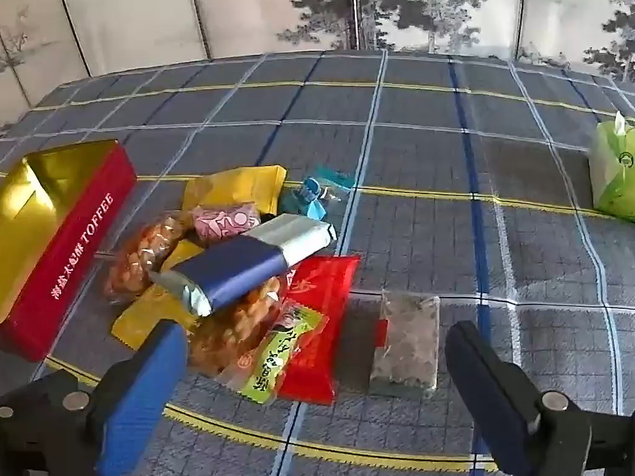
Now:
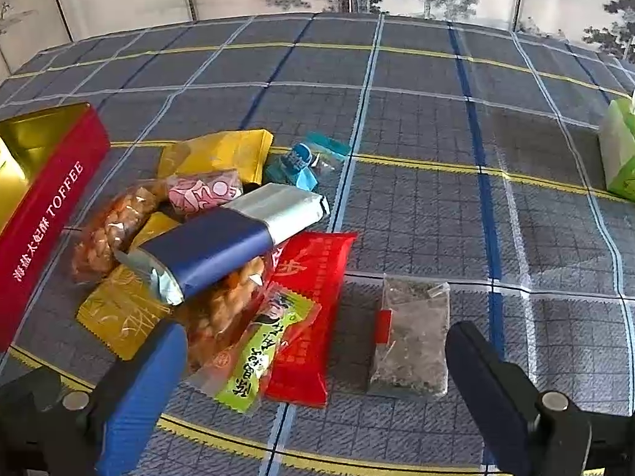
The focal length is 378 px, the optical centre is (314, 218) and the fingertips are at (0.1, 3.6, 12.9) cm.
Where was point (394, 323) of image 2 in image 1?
[390, 330]
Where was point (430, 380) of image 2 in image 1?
[421, 377]
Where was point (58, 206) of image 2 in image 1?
[91, 233]
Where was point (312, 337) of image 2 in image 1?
[320, 345]
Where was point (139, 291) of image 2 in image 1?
[171, 306]
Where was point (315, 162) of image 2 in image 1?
[324, 194]
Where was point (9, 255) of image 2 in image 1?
[47, 276]
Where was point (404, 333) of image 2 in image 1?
[399, 338]
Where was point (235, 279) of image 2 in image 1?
[255, 296]
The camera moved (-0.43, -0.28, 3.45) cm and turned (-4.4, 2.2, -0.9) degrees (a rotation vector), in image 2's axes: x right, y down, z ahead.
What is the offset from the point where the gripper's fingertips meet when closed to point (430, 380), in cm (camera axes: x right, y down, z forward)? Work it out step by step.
In image 1: (421, 377)
Lens distortion: significant, but it mostly cancels in the depth
Corrected for the turn = (421, 377) rotated by (4.4, -2.2, 0.9) degrees = (400, 344)
Parallax in y = 344 - 380 = -36 px
Pixels from centre = 344 - 218 = 126 px
Depth = (focal length · move down - pixels from centre · move ahead) / parallax = (378 · (-0.28) - 126 · 3.45) / (-36) = (-105.84 - 434.7) / (-36) = -540.54 / (-36) = 15.0 cm
Right of the camera ≈ 5.1 cm
Down from the camera ≈ 7.2 cm
From the fingertips = (right, down, depth) - fingertips = (5.1, 7.2, 15.0) - (0.1, 3.6, 12.9) = (5.0, 3.6, 2.1) cm
Would closing now pinch that exact spot? no
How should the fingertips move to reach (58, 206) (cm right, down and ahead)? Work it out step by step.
In image 1: (91, 233)
Lens distortion: too large to triangulate
Depth by eye ≈ 25.8 cm
Right of the camera ≈ -21.0 cm
Down from the camera ≈ -1.0 cm
From the fingertips = (right, down, depth) - fingertips = (-21.0, -1.0, 25.8) - (0.1, 3.6, 12.9) = (-21.1, -4.6, 12.9) cm
Would closing now pinch that exact spot? no
